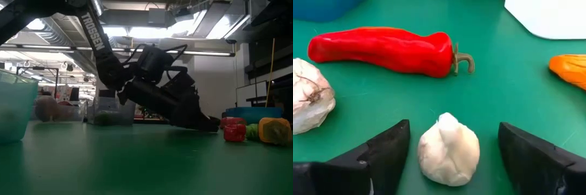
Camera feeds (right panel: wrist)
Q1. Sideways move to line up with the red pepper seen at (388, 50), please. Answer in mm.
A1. 48 millimeters to the left

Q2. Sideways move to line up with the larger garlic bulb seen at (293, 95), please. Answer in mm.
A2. 84 millimeters to the left

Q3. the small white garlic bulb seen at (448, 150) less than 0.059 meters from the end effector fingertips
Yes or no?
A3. yes

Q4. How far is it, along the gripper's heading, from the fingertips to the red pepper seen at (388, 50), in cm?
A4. ~4.0 centimeters

